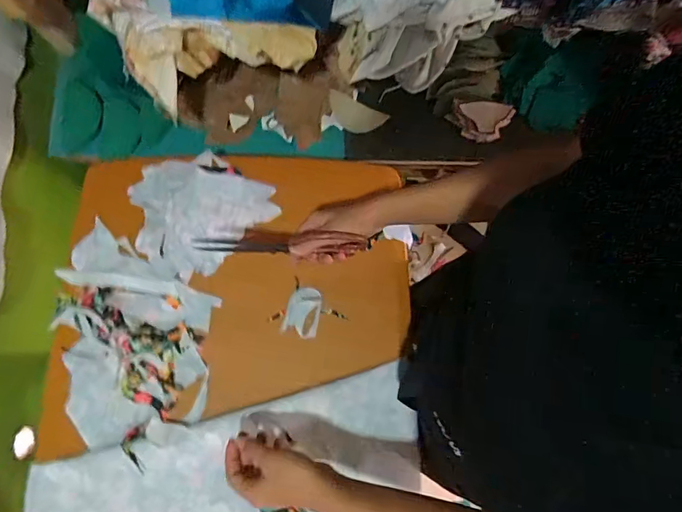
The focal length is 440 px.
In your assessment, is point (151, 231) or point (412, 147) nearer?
point (151, 231)

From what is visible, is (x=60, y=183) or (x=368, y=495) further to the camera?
(x=60, y=183)

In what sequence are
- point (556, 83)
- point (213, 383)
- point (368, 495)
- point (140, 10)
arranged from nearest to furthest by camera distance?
point (368, 495) < point (140, 10) < point (213, 383) < point (556, 83)

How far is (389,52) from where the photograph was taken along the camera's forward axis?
1.751 ft

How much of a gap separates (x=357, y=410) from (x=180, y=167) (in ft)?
1.428

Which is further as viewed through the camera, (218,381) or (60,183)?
(60,183)

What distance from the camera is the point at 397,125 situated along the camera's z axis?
772mm

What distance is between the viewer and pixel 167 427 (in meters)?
0.553

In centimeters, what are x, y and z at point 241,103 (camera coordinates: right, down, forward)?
(-17.3, -26.6, 76.3)

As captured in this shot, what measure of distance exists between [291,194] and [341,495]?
38.9cm

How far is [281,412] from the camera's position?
55.7 cm

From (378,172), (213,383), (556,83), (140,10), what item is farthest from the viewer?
(556,83)

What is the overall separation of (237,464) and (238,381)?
0.433 feet

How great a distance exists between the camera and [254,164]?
65.5cm

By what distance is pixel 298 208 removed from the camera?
62.8 cm

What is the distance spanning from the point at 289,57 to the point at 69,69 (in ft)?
1.534

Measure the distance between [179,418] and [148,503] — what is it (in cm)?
10.7

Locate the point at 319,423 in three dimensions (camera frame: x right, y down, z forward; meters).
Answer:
(-0.028, 0.215, 0.561)

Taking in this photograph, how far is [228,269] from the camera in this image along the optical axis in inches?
24.32

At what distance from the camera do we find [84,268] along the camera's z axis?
603 millimetres

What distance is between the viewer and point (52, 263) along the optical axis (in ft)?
2.881

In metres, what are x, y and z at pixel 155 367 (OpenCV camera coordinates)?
(-0.247, 0.148, 0.583)

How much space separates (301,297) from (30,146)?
640 mm
